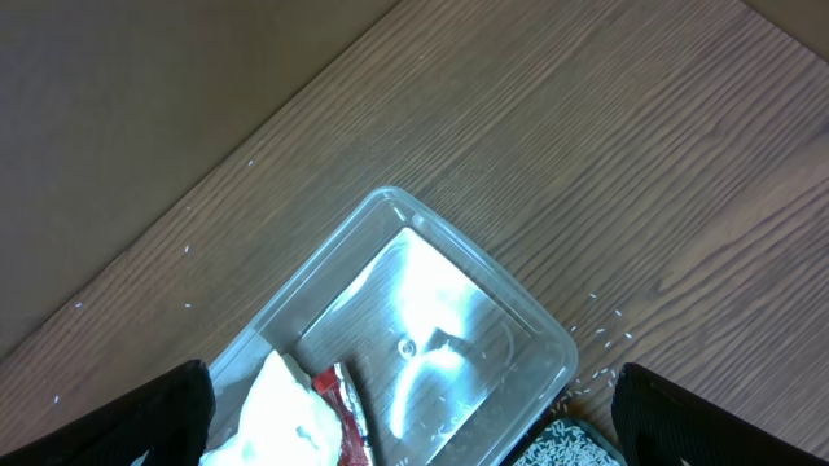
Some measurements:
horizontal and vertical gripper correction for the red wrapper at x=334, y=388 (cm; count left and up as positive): (6.6, -20.0)
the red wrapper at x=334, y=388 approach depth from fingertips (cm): 19.8
